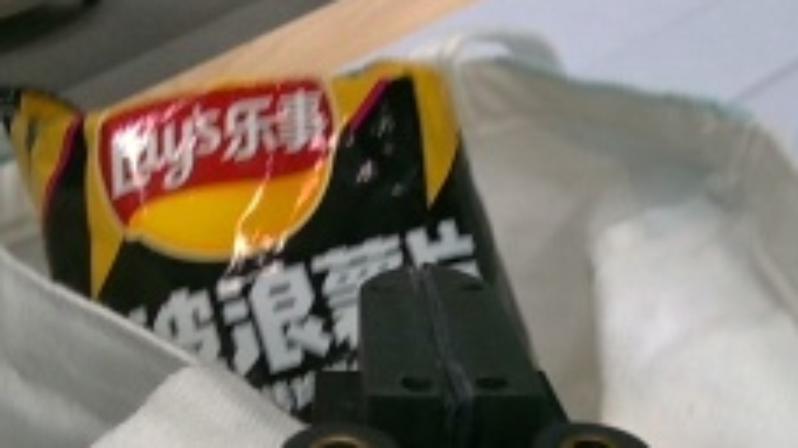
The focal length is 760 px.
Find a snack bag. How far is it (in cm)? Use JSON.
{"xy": [239, 194], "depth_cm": 17.3}
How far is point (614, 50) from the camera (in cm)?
39.9
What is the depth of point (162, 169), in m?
0.175
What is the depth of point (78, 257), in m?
0.172
